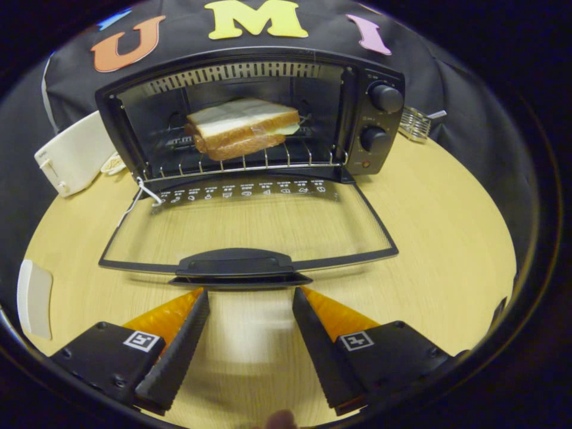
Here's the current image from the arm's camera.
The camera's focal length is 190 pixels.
1. Find the distance between the black toaster oven at (379, 128) and the spot at (136, 101). Use a full sentence.
The straight-line distance between the black toaster oven at (379, 128) and the spot at (136, 101) is 286mm.
2. How much distance separates the camera from the spot at (282, 316)? Use a full sentence.
In camera coordinates, the spot at (282, 316) has a depth of 142mm.
3. Guess how far the black toaster oven at (379, 128) is from the lens. Use a full sentence.
The black toaster oven at (379, 128) is at a depth of 181mm.
4. i need the depth for the spot at (136, 101)
Use a full sentence.
Relative to the camera, the spot at (136, 101) sits at a depth of 130mm.
5. How distant is the spot at (203, 126) from the spot at (100, 170)? Use a full sentence.
The spot at (100, 170) and the spot at (203, 126) sit about 389mm from each other.
6. Next: the spot at (203, 126) or the spot at (294, 214), which is closer to the camera? Use a full sentence.
Out of the spot at (203, 126) and the spot at (294, 214), closest to the camera is the spot at (203, 126).
7. Let me know the depth of the spot at (226, 298). Use a full sentence.
The camera is separated from the spot at (226, 298) by 148mm.
